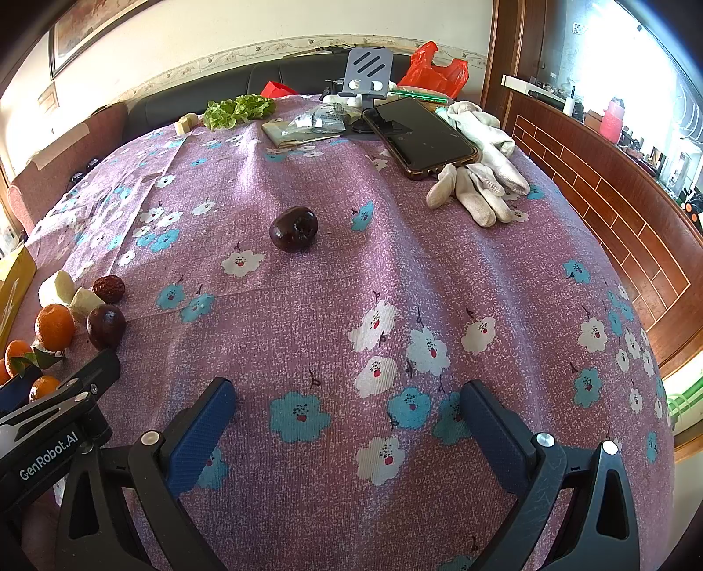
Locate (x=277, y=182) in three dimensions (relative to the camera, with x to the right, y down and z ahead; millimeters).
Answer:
(-58, -100, 201)

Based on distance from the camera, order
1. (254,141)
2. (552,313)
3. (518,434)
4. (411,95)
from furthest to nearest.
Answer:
(411,95) > (254,141) > (552,313) > (518,434)

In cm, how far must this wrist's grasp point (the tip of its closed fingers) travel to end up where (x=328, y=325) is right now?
2.8

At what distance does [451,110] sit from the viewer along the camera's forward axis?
0.762 ft

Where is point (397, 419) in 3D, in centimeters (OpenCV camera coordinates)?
(1.9, 4.4, 9.4)

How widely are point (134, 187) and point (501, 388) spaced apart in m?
0.414

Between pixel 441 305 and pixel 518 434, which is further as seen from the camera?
pixel 441 305

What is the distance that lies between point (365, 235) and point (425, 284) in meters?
0.052

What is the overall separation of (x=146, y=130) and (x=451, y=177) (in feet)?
5.567

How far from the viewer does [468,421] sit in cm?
9.6

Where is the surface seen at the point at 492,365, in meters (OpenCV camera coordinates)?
(0.068, 0.029, 0.111)

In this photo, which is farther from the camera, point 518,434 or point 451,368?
point 451,368

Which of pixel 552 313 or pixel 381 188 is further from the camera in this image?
pixel 381 188

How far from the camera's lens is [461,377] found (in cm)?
11.4

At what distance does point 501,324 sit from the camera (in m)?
0.120

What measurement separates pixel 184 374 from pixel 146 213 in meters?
0.194

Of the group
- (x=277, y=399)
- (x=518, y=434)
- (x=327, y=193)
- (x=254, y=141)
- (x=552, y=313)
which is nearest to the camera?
(x=518, y=434)

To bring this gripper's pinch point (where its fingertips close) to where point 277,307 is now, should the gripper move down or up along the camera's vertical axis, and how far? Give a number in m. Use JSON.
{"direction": "up", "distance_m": 0.034}

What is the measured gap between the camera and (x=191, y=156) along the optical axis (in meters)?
0.287

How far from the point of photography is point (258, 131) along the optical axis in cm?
28.3

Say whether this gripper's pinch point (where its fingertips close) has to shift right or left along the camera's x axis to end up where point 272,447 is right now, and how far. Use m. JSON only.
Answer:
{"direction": "left", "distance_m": 0.032}

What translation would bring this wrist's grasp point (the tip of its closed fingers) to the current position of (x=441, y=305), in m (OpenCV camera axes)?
(0.049, -0.036, 0.008)

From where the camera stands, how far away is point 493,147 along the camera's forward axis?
203mm

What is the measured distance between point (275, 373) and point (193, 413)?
46 mm

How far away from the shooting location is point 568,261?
145mm

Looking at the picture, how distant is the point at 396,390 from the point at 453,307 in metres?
0.062

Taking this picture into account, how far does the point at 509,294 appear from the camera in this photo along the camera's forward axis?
5.42 inches
